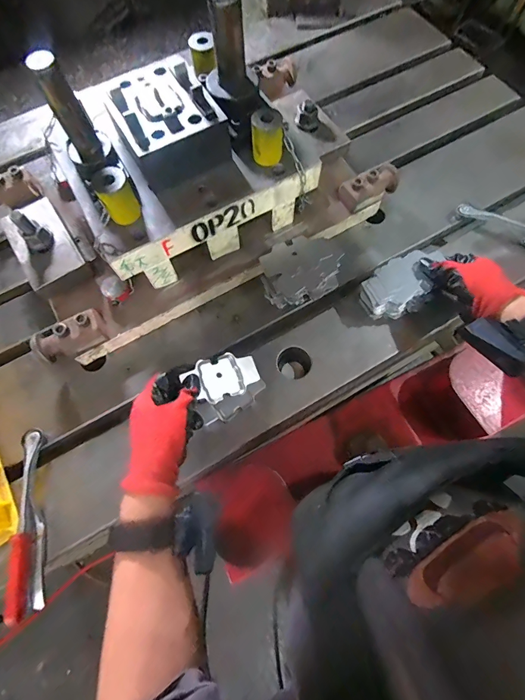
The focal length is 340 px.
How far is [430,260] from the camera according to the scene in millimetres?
497

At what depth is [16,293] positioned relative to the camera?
603 mm

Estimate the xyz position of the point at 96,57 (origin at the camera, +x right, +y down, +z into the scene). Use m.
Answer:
(-0.689, -1.211, 1.406)

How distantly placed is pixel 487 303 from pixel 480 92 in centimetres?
61.5

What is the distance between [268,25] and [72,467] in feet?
3.647

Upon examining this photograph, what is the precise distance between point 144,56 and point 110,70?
5.84 inches

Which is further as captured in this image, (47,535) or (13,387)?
(13,387)

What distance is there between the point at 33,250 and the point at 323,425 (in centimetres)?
52.5

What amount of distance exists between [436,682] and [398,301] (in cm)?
42.8

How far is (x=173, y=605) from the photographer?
0.296 meters

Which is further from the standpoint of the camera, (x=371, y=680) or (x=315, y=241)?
(x=315, y=241)

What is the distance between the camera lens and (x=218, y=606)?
19.22 inches

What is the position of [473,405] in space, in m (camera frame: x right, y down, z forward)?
(0.311, 0.081, 0.501)

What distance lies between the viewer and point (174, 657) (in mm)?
280

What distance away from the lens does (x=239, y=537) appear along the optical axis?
1.448 ft

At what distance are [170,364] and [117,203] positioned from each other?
23.6cm

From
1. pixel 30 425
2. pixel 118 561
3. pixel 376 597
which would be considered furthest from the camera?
pixel 30 425

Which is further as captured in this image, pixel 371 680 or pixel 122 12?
pixel 122 12

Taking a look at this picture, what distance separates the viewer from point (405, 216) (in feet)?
1.968

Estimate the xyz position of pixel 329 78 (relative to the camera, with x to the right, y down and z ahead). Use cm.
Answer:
(15.5, -62.8, 78.5)

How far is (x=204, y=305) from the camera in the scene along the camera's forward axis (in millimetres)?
549

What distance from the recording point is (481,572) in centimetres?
17.3

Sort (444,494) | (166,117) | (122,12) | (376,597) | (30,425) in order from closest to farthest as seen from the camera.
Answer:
(376,597) < (444,494) < (166,117) < (30,425) < (122,12)
